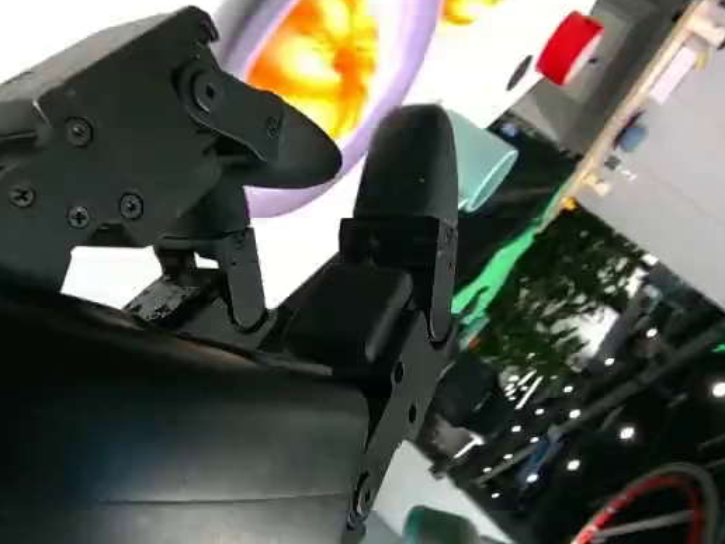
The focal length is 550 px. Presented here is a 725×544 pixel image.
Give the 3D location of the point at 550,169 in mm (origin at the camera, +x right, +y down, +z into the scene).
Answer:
(391, -214, 1134)

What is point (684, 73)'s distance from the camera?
191.8 centimetres

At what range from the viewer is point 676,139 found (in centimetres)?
223.2

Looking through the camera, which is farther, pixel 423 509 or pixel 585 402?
pixel 585 402

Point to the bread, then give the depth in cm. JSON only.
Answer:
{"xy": [311, 52], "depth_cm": 27.3}

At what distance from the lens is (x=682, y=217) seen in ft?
8.029

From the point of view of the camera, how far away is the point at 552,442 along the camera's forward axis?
5446 millimetres

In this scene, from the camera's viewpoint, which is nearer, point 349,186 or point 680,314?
point 349,186

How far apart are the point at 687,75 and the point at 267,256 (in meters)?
2.151

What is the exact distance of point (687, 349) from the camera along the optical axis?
495.5 centimetres

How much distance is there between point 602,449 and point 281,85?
579.7 centimetres

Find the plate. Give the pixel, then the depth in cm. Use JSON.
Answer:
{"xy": [401, 10], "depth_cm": 37.4}

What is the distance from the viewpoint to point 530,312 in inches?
171.63

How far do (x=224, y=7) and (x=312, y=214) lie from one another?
0.250 metres

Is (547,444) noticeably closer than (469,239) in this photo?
No

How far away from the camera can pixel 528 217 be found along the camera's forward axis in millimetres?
1126

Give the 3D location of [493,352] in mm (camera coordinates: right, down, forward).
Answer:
(1076, 657, 4489)

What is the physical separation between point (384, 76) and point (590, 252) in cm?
418.6

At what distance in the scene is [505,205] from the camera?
1104mm
